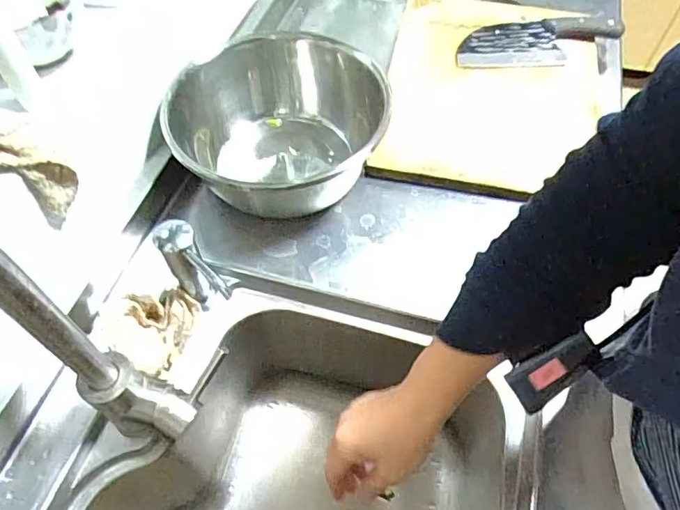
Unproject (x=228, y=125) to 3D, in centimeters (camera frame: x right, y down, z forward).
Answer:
(-14.5, -16.8, 67.3)

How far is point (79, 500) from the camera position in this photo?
47.1 centimetres

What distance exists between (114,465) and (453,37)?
75.3cm

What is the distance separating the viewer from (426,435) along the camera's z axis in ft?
1.354

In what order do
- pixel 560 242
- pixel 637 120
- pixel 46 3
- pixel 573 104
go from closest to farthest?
1. pixel 637 120
2. pixel 560 242
3. pixel 46 3
4. pixel 573 104

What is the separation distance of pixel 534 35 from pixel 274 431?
2.232ft

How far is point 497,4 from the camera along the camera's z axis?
2.760 feet

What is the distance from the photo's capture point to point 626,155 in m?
0.327

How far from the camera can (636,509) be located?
16.19 inches

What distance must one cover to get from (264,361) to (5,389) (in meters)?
0.296

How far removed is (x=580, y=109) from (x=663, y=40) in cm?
127.9

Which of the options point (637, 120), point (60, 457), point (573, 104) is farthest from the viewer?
point (573, 104)

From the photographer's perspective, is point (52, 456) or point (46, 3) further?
point (46, 3)

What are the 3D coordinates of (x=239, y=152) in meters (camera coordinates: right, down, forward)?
(-0.134, -0.137, 0.689)

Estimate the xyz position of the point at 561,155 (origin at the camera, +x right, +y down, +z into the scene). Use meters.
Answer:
(0.394, -0.176, 0.917)

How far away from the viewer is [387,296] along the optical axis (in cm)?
56.3

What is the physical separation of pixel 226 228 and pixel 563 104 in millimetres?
593

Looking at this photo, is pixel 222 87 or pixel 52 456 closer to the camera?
pixel 52 456

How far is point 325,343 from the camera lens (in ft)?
2.051

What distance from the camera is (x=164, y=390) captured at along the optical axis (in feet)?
1.520

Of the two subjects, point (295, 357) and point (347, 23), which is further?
point (347, 23)

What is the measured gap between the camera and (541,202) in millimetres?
379

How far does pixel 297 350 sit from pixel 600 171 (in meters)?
0.421
